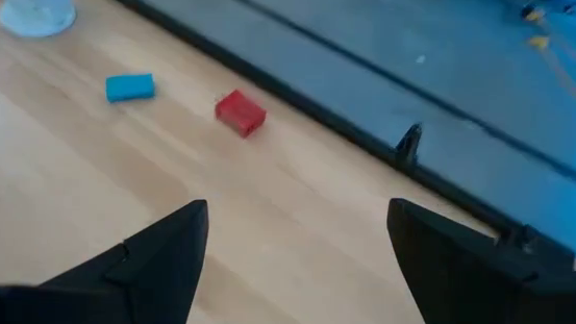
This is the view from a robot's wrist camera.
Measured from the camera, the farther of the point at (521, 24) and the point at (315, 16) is the point at (521, 24).
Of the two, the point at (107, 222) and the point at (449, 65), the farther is the point at (449, 65).
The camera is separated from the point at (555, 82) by 2.12 meters.
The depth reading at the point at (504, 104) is 1.93 meters.
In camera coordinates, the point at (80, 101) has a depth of 0.44 meters.
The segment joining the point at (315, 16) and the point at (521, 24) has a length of 1.51 meters.
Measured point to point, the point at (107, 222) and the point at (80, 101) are 0.19 meters apart.
